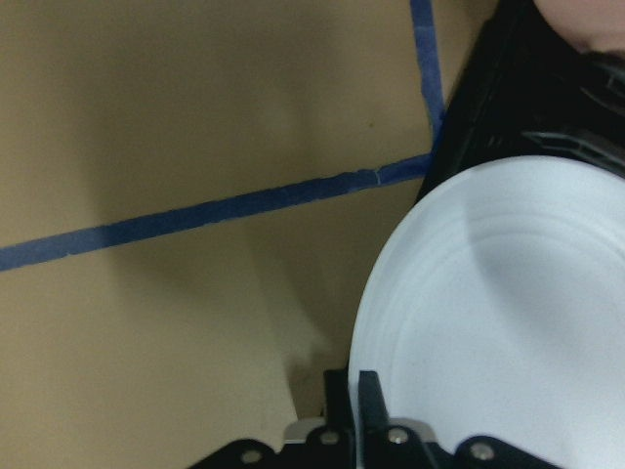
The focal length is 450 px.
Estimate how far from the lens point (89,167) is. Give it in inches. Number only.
7.2

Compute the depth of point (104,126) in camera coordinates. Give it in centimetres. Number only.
18.1

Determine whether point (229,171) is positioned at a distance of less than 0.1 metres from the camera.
no

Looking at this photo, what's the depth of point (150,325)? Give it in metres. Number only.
0.200

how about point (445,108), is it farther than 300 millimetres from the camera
no

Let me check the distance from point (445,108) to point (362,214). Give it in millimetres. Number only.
61

